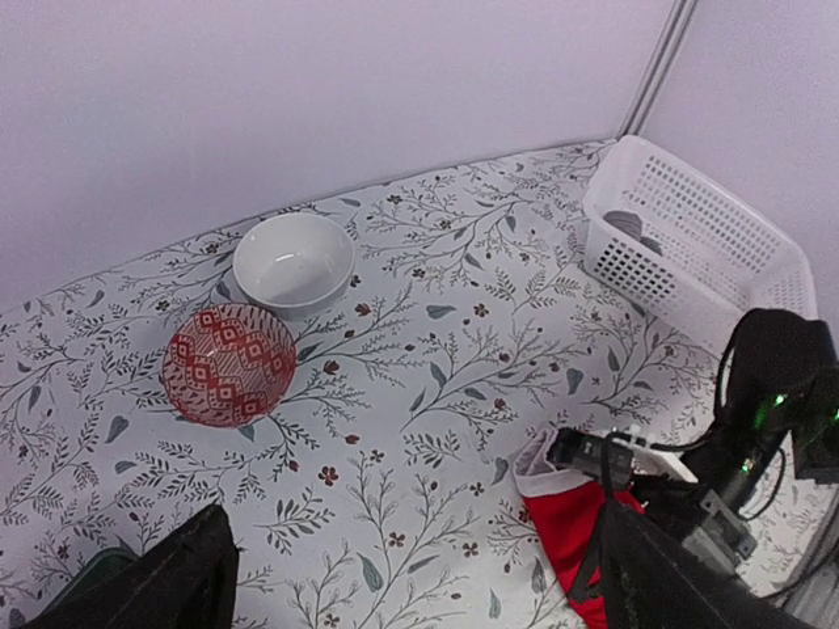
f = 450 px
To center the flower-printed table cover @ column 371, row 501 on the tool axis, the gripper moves 3.8 cm left and 20.9 cm down.
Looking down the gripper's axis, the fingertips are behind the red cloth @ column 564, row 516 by 17.3 cm.
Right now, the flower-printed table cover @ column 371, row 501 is 28.1 cm from the gripper tips.
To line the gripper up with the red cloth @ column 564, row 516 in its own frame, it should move 12.8 cm right and 22.5 cm down.
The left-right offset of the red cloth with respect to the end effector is 12.8 cm right.
